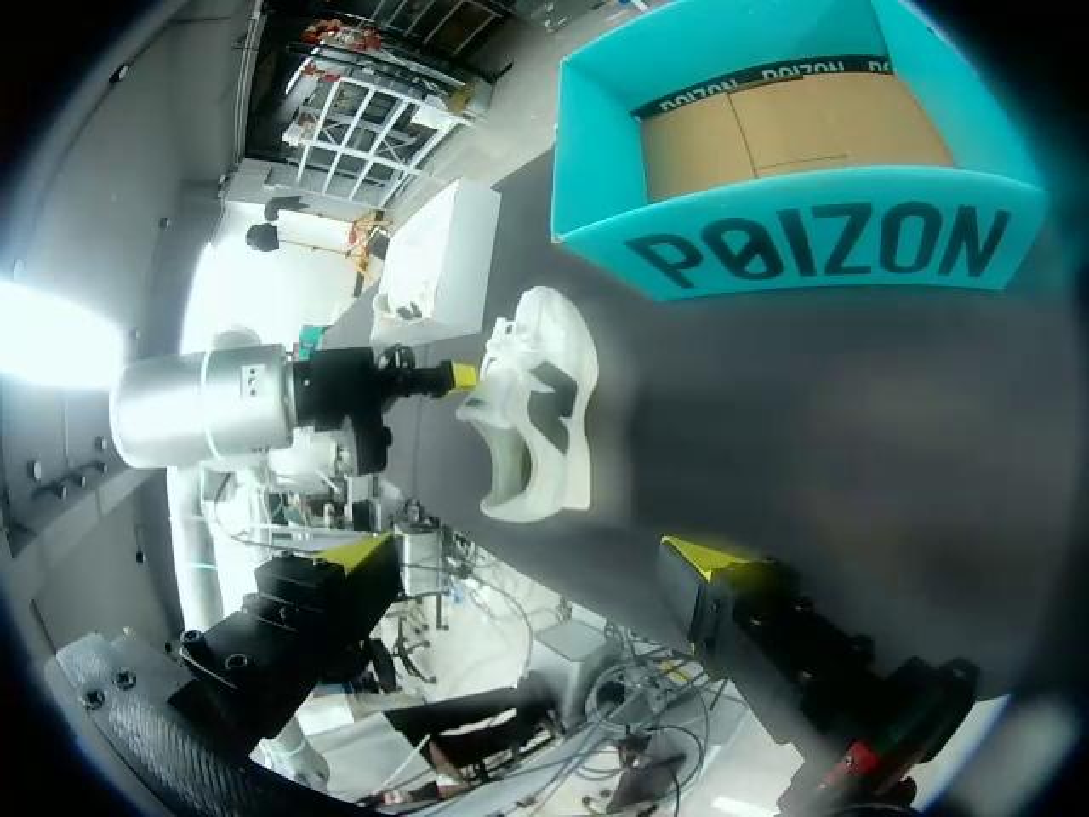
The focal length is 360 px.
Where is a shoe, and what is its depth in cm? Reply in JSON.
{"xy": [528, 404], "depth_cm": 38.2}
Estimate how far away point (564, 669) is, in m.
0.966
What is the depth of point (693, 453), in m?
0.322
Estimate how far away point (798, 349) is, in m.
0.246
